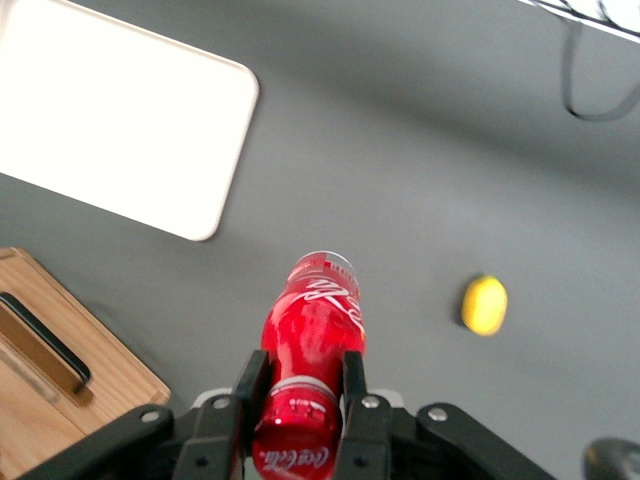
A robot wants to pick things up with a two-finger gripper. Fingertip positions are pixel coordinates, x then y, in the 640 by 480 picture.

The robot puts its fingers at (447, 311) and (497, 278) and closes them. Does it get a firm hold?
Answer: No

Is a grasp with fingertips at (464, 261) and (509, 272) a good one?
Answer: No

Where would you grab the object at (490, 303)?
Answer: [[456, 298], [507, 309]]

